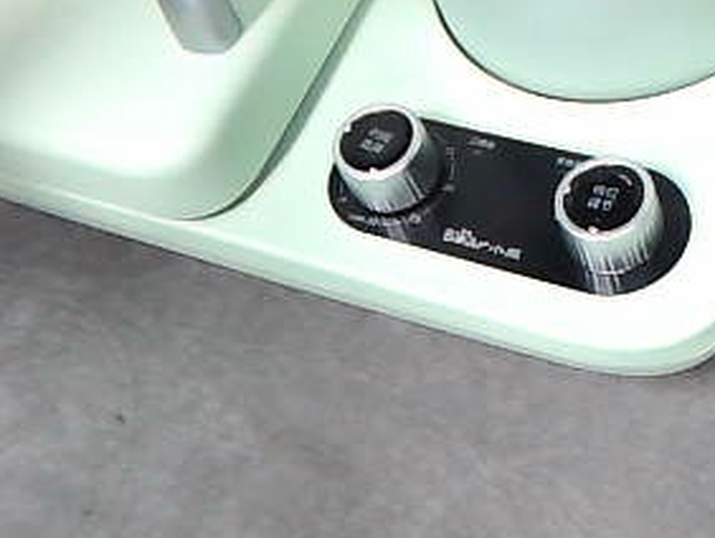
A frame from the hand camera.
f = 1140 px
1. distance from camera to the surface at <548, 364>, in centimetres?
The surface at <548, 364> sits about 42.0 centimetres away.
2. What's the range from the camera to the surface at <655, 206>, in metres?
It's about 0.359 metres away.
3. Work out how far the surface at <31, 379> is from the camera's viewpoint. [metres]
Close to 0.500 metres.
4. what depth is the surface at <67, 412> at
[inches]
The surface at <67, 412> sits about 19.1 inches away.
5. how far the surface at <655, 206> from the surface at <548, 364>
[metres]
Roughly 0.086 metres.
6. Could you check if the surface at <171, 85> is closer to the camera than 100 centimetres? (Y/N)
Y
